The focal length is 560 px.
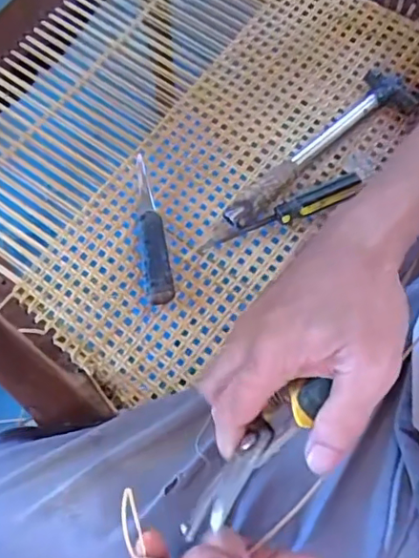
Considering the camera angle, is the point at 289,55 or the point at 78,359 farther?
the point at 289,55

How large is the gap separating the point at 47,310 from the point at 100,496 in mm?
203

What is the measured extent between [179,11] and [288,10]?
127mm

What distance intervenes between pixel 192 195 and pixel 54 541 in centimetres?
33.1

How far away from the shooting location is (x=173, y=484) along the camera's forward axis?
37.8cm

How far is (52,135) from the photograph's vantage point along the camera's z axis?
1.856 ft

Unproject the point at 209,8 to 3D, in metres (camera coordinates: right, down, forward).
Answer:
(0.000, -0.310, 0.635)

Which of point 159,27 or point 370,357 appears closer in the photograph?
point 370,357

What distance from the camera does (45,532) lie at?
0.356 metres

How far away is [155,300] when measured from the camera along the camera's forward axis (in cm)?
51.0

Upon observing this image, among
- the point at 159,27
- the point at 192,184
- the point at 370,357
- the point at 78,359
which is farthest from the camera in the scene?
the point at 159,27

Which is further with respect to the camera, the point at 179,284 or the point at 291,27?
the point at 291,27

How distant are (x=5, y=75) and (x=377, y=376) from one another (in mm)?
504

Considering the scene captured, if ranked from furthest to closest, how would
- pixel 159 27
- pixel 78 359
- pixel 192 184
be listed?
1. pixel 159 27
2. pixel 192 184
3. pixel 78 359

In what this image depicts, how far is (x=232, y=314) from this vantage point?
1.710 ft

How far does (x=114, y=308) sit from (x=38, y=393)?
0.462ft

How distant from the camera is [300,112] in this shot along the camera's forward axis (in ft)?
1.966

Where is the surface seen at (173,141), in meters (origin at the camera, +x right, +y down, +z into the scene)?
(-0.038, -0.143, 0.578)

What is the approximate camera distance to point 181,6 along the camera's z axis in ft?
2.082

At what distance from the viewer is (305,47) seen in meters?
0.627

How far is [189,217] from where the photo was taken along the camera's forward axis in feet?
1.804

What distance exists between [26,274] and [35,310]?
3.7cm

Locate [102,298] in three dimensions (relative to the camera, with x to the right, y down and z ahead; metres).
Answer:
(-0.100, 0.018, 0.523)
